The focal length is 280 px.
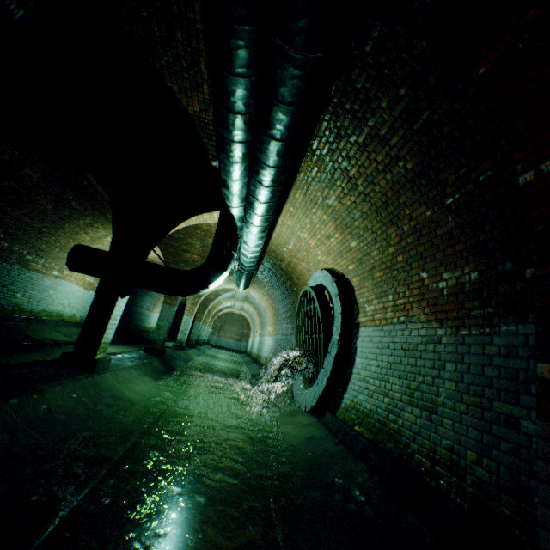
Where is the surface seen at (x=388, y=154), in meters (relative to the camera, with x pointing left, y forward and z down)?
(-1.52, 3.66, -1.61)

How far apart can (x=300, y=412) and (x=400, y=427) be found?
3.25 meters

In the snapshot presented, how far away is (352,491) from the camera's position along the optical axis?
3.11 meters

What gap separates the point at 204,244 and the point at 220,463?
7315 millimetres

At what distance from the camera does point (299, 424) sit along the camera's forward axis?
559cm

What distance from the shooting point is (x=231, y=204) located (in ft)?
18.6

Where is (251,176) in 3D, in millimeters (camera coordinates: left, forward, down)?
(362, 4207, -1505)

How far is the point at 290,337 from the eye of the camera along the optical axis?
35.7ft

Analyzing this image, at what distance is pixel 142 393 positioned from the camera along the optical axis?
558 cm

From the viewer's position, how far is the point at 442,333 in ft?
10.1

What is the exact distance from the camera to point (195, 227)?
915 cm

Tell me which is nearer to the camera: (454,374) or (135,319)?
(454,374)

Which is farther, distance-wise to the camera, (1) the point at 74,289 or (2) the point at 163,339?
(1) the point at 74,289

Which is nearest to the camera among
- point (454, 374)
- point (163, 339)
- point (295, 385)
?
point (454, 374)

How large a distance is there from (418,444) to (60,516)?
331cm

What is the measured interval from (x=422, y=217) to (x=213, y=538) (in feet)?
13.3

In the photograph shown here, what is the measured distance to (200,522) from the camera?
249 centimetres

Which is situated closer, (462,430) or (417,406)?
(462,430)

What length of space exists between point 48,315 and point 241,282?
7961 mm

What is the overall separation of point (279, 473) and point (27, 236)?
10.4 metres

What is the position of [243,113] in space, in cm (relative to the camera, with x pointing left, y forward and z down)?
(39, 338, -198)

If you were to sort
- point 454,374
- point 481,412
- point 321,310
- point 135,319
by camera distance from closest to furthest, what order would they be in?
point 481,412 → point 454,374 → point 321,310 → point 135,319

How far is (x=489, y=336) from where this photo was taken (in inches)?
99.1
